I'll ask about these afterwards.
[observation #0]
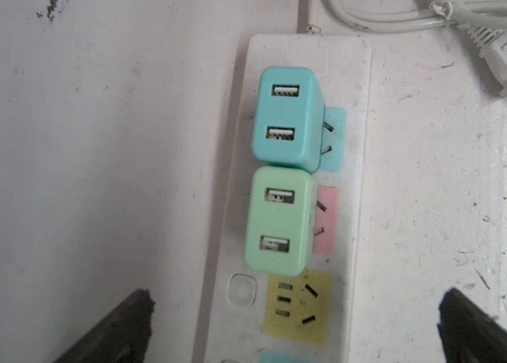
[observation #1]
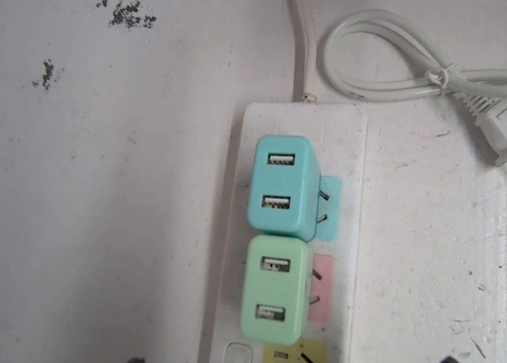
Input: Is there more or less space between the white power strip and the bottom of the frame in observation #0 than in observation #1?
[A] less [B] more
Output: [B]
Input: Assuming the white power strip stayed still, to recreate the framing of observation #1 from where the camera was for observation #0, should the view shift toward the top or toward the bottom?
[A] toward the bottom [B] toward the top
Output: [B]
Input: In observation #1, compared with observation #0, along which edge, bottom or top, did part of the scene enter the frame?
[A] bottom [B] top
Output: [B]
